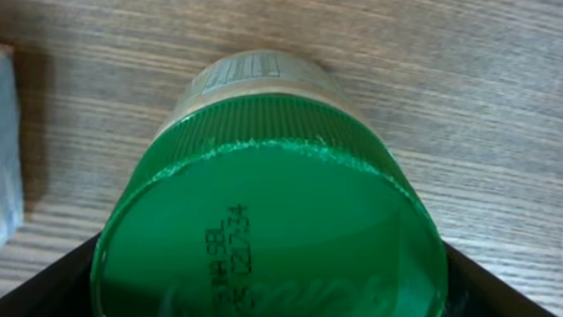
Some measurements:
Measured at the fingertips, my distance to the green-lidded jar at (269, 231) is 28 millimetres.
